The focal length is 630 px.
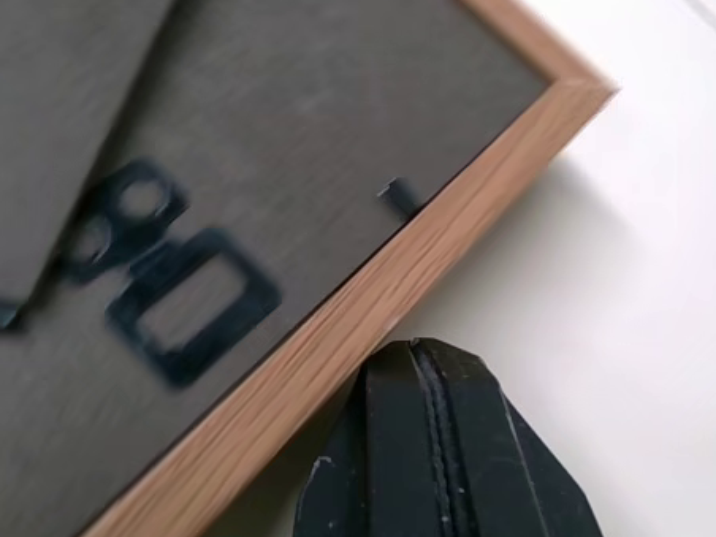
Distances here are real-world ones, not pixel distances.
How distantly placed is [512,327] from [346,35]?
0.205ft

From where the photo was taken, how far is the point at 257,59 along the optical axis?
113 mm

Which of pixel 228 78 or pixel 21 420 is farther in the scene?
pixel 228 78

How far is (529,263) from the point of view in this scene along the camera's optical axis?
0.12 meters

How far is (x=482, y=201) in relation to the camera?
10.3cm

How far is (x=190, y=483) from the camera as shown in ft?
0.24

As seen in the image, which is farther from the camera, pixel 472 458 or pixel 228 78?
pixel 228 78

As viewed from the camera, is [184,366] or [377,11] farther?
[377,11]

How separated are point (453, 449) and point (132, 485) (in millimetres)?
39

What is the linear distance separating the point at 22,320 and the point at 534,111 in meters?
0.09

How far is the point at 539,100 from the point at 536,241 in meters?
0.03

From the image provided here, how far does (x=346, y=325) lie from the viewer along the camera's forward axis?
3.42 inches

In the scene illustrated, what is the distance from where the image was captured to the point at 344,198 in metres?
0.10

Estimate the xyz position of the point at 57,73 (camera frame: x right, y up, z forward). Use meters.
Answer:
(-0.047, 0.031, 0.098)

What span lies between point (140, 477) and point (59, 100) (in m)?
0.06

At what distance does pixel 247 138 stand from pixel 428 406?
0.185 feet

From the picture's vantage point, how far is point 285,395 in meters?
0.08

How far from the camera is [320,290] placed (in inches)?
3.58

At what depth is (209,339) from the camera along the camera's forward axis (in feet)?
0.28

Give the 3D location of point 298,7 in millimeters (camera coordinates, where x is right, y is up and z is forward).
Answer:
(-11, 49, 120)

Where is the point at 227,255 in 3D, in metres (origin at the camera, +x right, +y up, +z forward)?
(-0.019, 0.002, 0.093)
